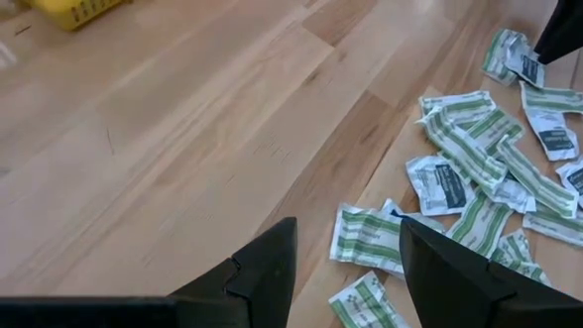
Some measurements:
Scanning the gripper right-to-left across the camera view, does it line up with the narrow white-and-green strip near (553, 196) before or after crossing where it is now?
Answer: before
Which way should a virtual pan shift the view, right or left, so that the narrow white-and-green strip drifts toward the centre?
Answer: right
